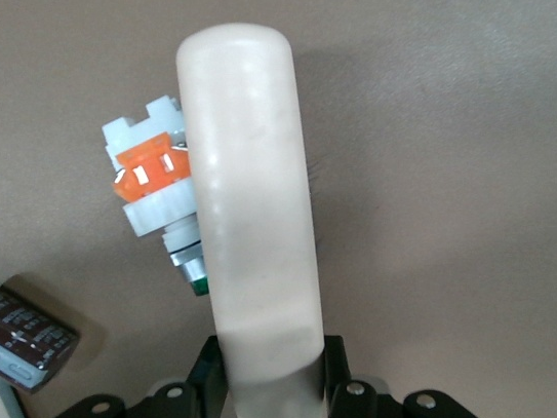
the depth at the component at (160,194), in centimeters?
15.0 centimeters.

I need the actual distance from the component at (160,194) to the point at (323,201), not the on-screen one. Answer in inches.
2.8 inches.

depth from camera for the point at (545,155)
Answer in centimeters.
16.8 centimeters.

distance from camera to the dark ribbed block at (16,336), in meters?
0.186 meters.

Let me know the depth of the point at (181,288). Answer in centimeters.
19.4 centimeters.

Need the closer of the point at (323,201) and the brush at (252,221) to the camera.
The brush at (252,221).

